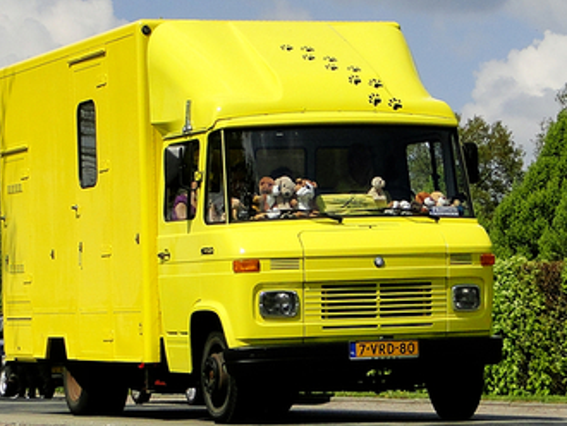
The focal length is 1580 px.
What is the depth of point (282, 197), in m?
14.867
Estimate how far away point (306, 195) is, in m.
14.875
